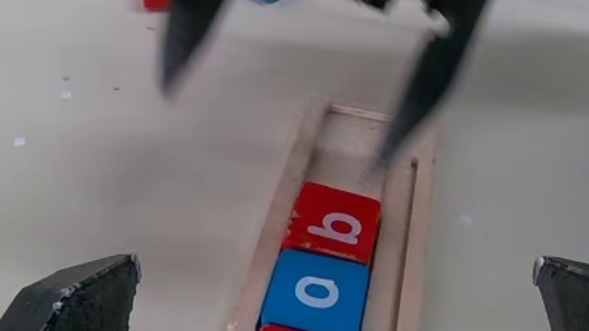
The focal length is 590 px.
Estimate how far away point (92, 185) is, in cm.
22.5
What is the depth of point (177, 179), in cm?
23.3
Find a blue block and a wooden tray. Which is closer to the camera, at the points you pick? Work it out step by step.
Blue block: pixel (316, 294), depth ≈ 19.1 cm
Wooden tray: pixel (335, 144), depth ≈ 24.9 cm
Comparison: 19.1 < 24.9
Answer: blue block
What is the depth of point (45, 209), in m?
0.215
